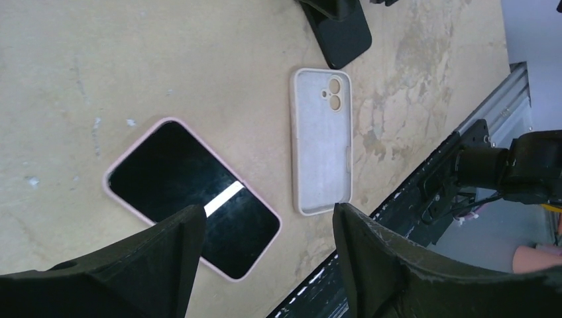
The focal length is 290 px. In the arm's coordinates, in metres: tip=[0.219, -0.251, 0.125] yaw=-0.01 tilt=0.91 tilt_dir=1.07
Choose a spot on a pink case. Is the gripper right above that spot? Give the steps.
Pink case: pixel (140, 215)
Spot straight below the gripper: (209, 184)
Gap right in the image ~ -0.052 m
Gap up in the image ~ -0.020 m
Image right, in the arm's axes = (cos(yaw), sin(yaw)) = (cos(-0.01), sin(-0.01)) = (1.000, -0.010)
Image up, in the arm's axes = (-sin(yaw), cos(yaw)) = (0.010, 1.000)
Move = gap right * image right + gap up * image up = -0.052 * (1.000, -0.010) + (-0.020) * (0.010, 1.000) = (-0.052, -0.019) m
Goal = tip + move = (0.219, -0.251) + (-0.052, -0.019) = (0.167, -0.270) m
Length of the move = sqrt((-0.052)**2 + (-0.019)**2) = 0.055 m
Lined up (within 0.02 m)? 0.055 >= 0.02, so no
